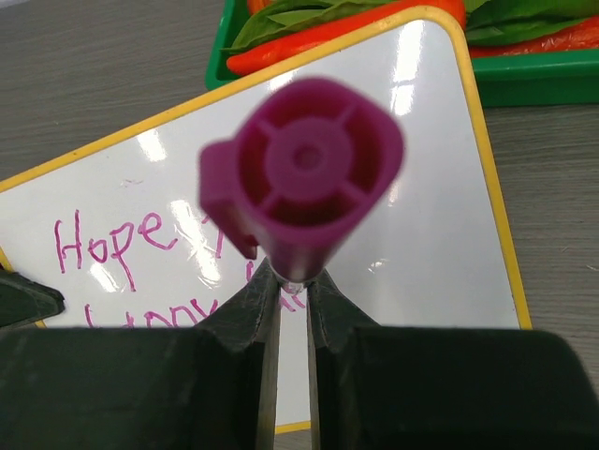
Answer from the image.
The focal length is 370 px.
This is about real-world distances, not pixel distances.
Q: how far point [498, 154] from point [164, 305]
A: Looks like 0.259 meters.
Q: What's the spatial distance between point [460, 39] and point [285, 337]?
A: About 0.179 meters.
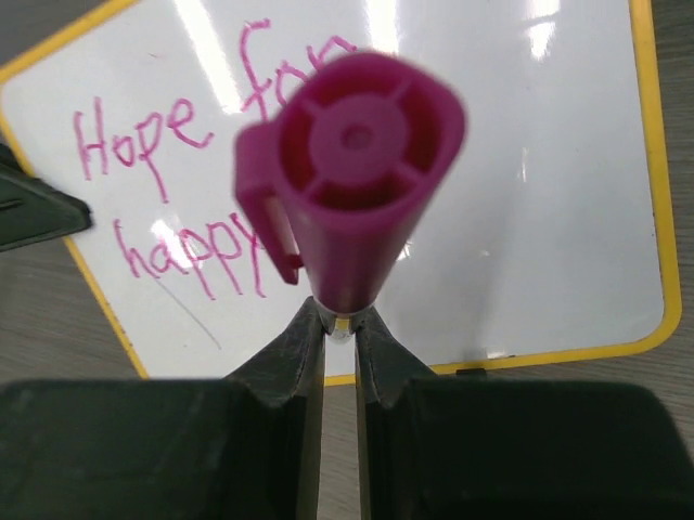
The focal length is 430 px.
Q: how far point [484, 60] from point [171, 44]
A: Looks like 0.133 meters.
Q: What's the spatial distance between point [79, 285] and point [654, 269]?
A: About 0.418 meters.
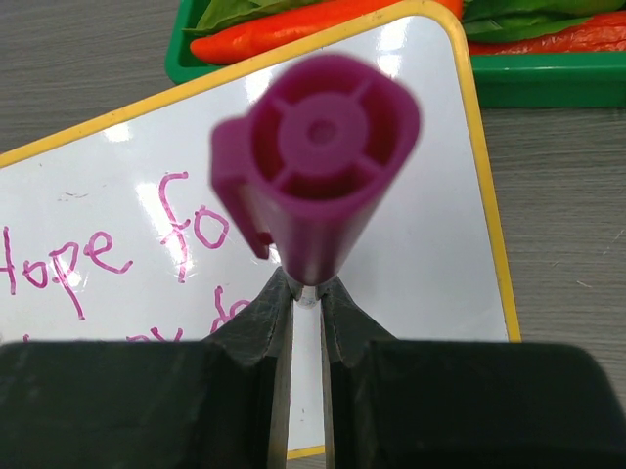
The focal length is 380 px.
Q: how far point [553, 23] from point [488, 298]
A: Looks like 0.160 meters.
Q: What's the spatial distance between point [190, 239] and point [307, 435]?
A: About 0.130 meters.
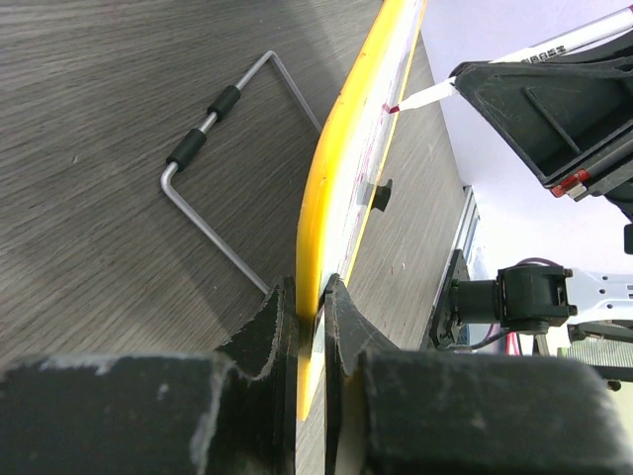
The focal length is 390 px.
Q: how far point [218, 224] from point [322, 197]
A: Looks like 0.159 meters.
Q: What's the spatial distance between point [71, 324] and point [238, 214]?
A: About 0.113 meters.
